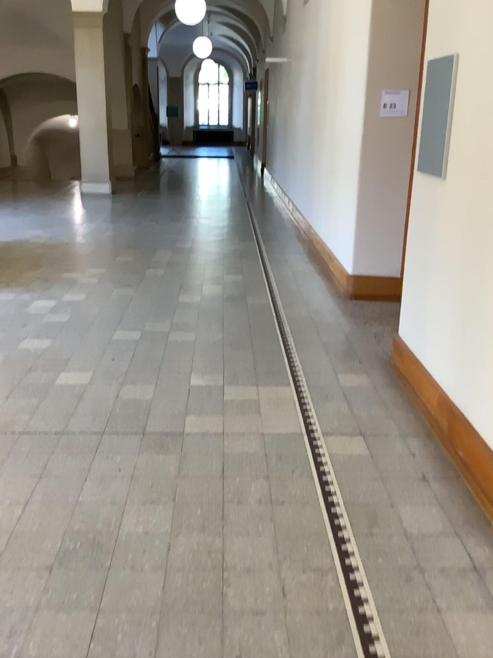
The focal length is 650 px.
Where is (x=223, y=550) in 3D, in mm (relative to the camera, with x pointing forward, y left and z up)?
(2432, 85, -815)

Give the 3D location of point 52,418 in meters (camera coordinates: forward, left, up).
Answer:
(3.40, 1.02, -0.47)

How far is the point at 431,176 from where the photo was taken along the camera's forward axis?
3.46 metres

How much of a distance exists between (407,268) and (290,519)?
6.14ft

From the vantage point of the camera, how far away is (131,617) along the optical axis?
2084 millimetres

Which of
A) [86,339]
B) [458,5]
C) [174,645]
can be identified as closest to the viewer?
[174,645]

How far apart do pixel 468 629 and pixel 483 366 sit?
1.12 m

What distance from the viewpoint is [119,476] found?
287 cm

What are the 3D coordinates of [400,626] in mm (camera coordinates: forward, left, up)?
(2098, -486, -936)

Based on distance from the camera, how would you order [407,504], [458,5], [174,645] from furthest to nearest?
[458,5]
[407,504]
[174,645]

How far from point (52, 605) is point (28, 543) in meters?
0.36

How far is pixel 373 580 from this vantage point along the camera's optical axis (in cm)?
228

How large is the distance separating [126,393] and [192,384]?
399 millimetres

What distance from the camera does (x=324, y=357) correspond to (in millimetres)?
4286

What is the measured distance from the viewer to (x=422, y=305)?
3.70 metres

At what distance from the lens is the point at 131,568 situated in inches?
91.2

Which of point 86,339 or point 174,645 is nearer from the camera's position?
point 174,645

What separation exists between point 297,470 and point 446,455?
0.73m

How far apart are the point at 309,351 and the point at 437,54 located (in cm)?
196

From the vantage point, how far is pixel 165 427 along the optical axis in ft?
10.9

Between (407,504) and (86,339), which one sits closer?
(407,504)

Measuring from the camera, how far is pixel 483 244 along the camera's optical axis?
2809mm
